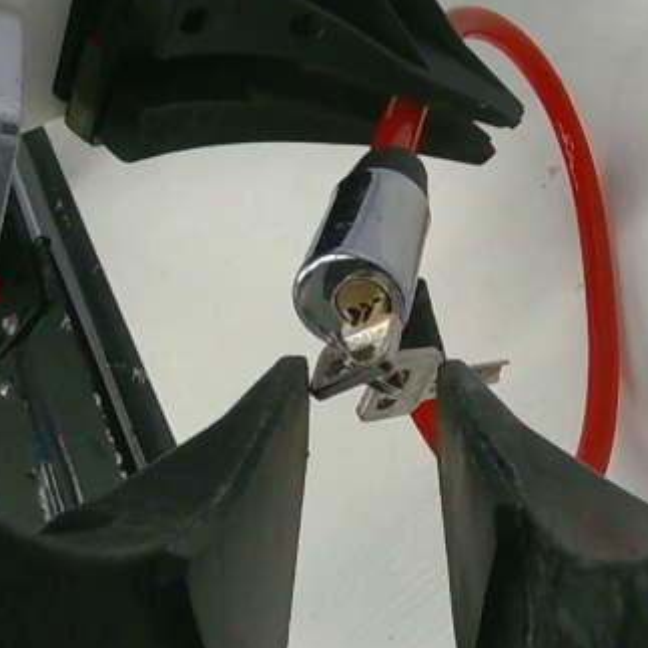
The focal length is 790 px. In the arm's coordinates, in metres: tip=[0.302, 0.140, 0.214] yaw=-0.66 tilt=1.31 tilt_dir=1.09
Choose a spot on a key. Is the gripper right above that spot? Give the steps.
Key: pixel (382, 368)
Spot straight below the gripper: (377, 379)
Gap right in the picture ~ -0.001 m
Gap up in the picture ~ 0.003 m
Picture right, in the arm's axes = (cos(yaw), sin(yaw)) = (cos(-0.66), sin(-0.66)) = (0.790, -0.613)
Picture up, in the arm's axes = (-sin(yaw), cos(yaw)) = (0.613, 0.790)
Move = gap right * picture right + gap up * picture up = -0.001 * (0.790, -0.613) + 0.003 * (0.613, 0.790) = (0.001, 0.003) m
Target = tip + move = (0.302, 0.140) + (0.001, 0.003) = (0.303, 0.143) m
Length of the move = sqrt(0.001**2 + 0.003**2) = 0.003 m
Lined up (within 0.02 m)? 0.003 < 0.02, so yes
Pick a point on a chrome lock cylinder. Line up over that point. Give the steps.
Chrome lock cylinder: pixel (366, 241)
Spot straight below the gripper: (377, 379)
Gap right in the picture ~ -0.003 m
Gap up in the picture ~ 0.030 m
Picture right, in the arm's axes = (cos(yaw), sin(yaw)) = (cos(-0.66), sin(-0.66)) = (0.790, -0.613)
Picture up, in the arm's axes = (-sin(yaw), cos(yaw)) = (0.613, 0.790)
Move = gap right * picture right + gap up * picture up = -0.003 * (0.790, -0.613) + 0.030 * (0.613, 0.790) = (0.016, 0.026) m
Target = tip + move = (0.302, 0.140) + (0.016, 0.026) = (0.318, 0.166) m
Length of the move = sqrt(0.016**2 + 0.026**2) = 0.031 m
Lined up before the move (within 0.02 m)? 0.031 >= 0.02, so no
